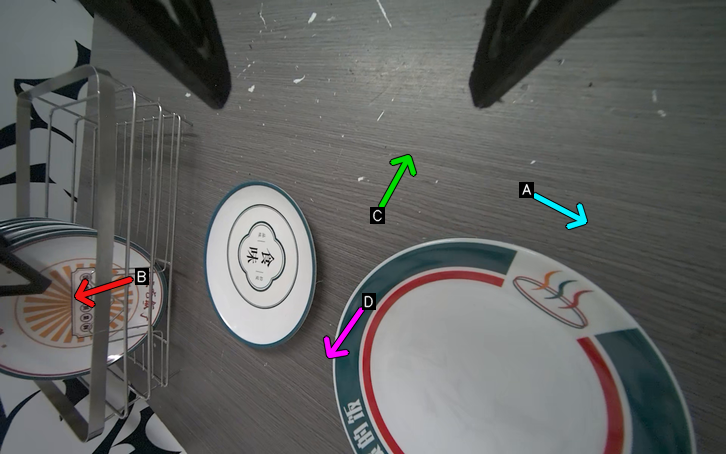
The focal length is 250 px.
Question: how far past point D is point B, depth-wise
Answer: about 4.9 centimetres

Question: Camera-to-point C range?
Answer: about 23.0 centimetres

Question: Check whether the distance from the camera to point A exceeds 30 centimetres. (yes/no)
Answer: no

